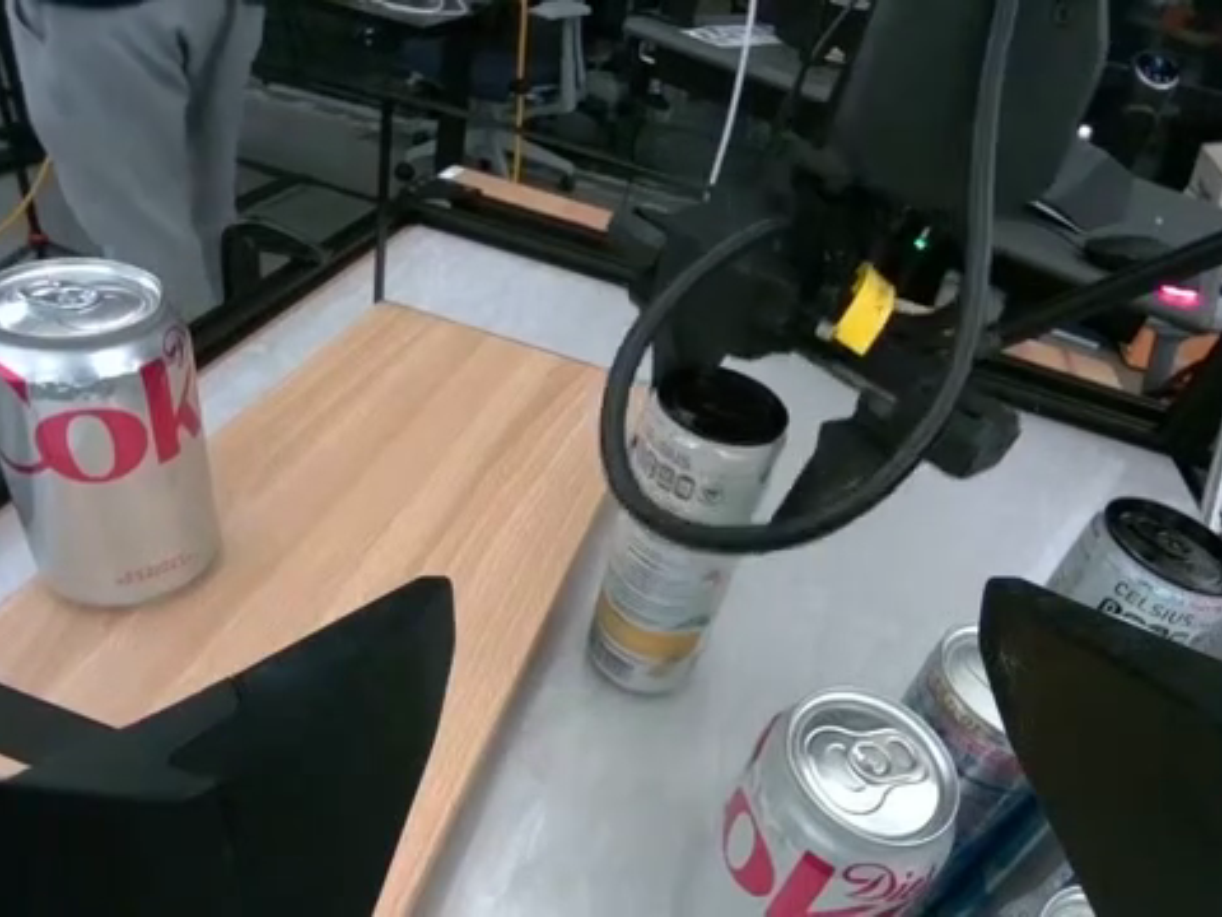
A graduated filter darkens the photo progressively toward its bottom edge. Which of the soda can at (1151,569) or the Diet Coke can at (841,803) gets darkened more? the Diet Coke can
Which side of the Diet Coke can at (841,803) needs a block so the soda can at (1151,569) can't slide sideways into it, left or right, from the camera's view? right
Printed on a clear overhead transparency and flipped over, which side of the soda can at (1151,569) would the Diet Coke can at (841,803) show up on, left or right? right
